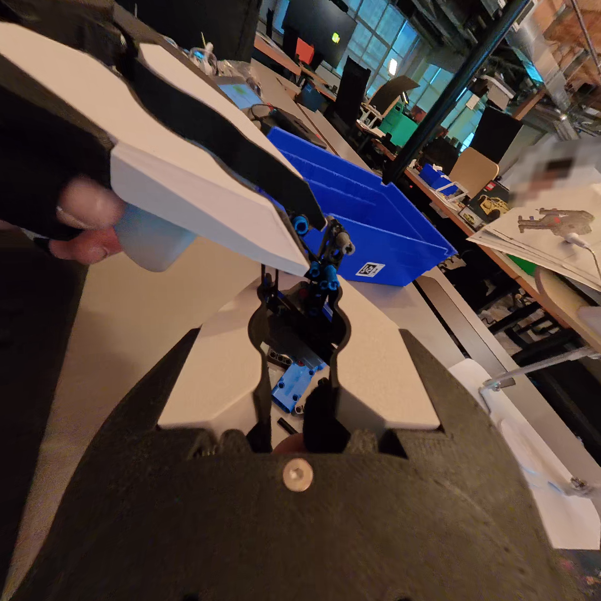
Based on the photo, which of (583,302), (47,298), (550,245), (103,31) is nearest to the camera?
(103,31)

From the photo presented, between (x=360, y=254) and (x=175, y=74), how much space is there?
0.27 metres

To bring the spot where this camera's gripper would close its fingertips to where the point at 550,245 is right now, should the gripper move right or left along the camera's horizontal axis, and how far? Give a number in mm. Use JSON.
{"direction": "right", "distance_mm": 267}

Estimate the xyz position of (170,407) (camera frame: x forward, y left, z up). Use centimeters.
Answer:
(6.6, 3.4, -2.8)

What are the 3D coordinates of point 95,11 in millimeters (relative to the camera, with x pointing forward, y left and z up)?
(89, 72, 102)

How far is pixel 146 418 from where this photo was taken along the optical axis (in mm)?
63

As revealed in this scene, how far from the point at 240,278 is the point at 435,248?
290 millimetres

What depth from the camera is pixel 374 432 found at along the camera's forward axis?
6.5 centimetres

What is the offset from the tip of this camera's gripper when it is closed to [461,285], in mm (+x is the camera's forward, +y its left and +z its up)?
(1831, -1268, 100)

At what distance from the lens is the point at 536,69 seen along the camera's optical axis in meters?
4.58

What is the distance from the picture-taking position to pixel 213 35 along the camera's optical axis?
687 mm

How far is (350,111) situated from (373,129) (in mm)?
530

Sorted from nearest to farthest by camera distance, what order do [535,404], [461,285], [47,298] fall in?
[47,298] → [535,404] → [461,285]

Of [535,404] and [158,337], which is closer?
[158,337]

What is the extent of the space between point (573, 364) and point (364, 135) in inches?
92.09

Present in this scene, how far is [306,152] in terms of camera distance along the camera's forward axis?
0.41 m

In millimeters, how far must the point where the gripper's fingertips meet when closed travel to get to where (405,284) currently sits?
368

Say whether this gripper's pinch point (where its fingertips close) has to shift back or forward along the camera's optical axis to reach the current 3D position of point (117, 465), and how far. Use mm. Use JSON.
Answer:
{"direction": "back", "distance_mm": 98}

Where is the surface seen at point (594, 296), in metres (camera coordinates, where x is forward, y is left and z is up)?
(0.235, -0.274, 0.004)

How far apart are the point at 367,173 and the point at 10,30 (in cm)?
49.2

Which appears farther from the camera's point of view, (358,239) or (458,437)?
(358,239)

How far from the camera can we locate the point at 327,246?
0.12 metres

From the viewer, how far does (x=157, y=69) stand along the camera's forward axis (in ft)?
0.31

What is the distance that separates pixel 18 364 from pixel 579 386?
1.56 m

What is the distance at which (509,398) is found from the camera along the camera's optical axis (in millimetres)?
404

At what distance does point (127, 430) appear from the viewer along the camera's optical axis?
6.0 centimetres

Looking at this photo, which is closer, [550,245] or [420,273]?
[550,245]
